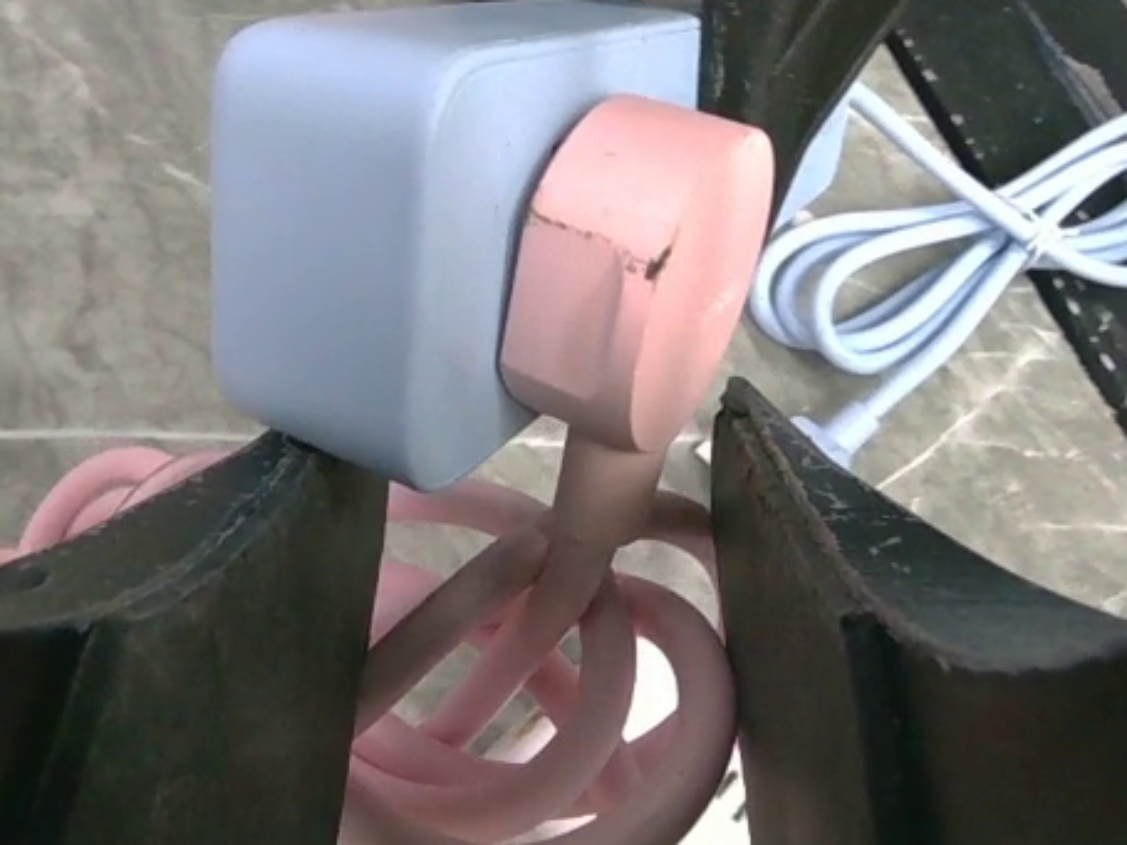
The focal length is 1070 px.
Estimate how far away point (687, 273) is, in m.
0.104
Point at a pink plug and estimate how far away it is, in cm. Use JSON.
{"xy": [645, 278], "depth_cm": 9.8}
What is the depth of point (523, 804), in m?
0.123
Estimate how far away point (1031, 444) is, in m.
0.358
